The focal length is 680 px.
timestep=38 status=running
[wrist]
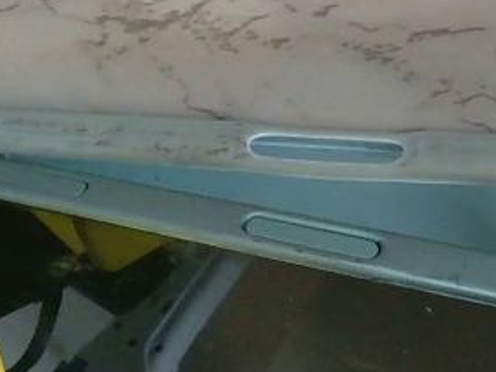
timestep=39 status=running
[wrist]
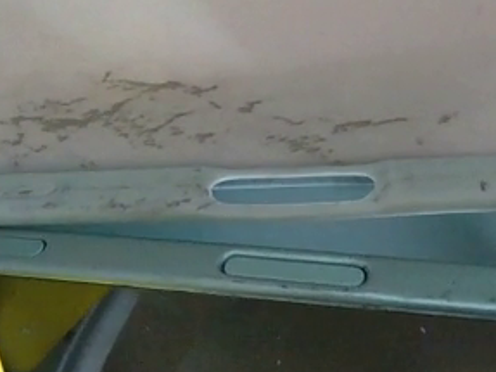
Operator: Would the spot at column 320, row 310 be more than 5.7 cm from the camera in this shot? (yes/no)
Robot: yes
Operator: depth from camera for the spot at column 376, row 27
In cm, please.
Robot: 8.2
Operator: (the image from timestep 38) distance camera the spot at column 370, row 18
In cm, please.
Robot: 8.7
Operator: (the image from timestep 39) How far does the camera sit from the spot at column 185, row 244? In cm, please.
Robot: 9.0
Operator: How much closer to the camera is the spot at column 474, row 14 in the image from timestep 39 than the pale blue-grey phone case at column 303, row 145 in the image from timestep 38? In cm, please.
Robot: 2.2
